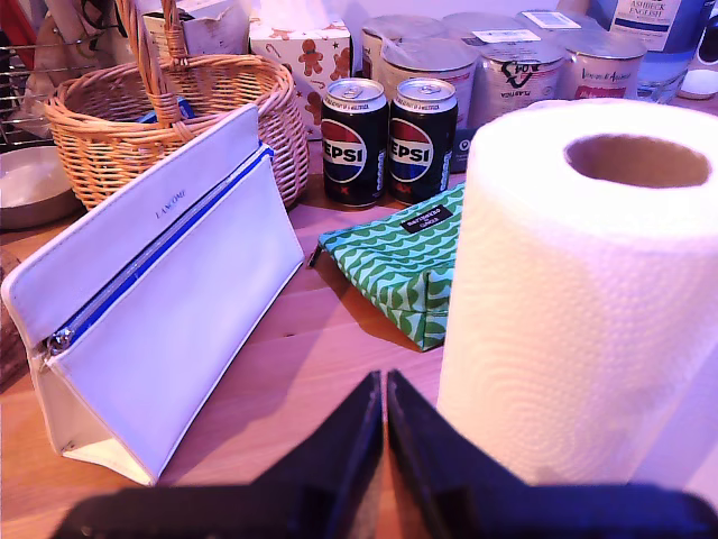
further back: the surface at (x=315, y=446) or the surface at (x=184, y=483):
The surface at (x=184, y=483).
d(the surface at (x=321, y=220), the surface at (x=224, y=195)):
6.9 inches.
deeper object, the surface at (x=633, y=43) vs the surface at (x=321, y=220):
The surface at (x=633, y=43).
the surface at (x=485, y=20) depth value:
23.7 inches.
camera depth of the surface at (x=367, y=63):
23.3 inches.
